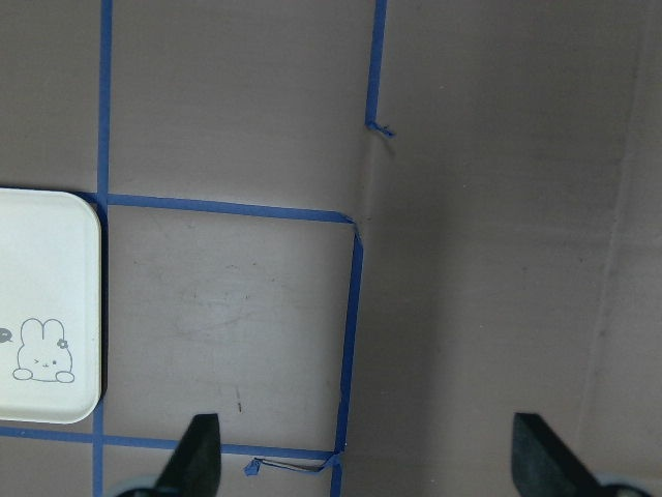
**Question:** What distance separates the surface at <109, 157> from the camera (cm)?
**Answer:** About 44.0 cm.

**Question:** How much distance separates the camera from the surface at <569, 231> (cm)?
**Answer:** Estimated at 45.4 cm.

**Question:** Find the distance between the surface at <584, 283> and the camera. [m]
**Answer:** It's 0.461 m away.

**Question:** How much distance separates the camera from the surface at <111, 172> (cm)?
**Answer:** Around 44.1 cm.

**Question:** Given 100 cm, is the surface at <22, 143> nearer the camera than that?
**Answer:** Yes

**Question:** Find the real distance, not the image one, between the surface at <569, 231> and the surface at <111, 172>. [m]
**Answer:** 0.431 m or so.

